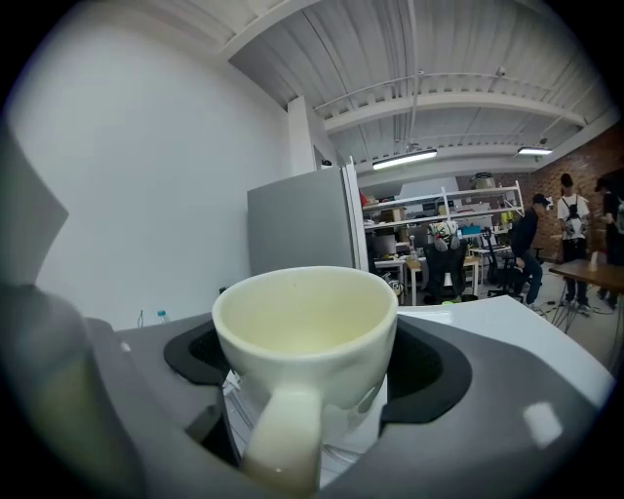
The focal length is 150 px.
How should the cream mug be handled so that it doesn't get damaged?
Grip it gently but firmly and set it down softly, since a mug like this may chip or crack if knocked.
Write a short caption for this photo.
A cream mug between the jaws of a gripper in a busy workshop.
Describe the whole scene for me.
A cream mug sits between the dark pads of a grey gripper in the foreground, with a white surface beneath. Behind it is a workshop-like room with a white wall, a grey panel, shelves full of items and desks. Several people are on the right near a brick wall and a wooden table.
Depth estimate for the cream cup @ 304,331, please.
112 millimeters
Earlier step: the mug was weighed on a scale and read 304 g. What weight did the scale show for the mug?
304 g
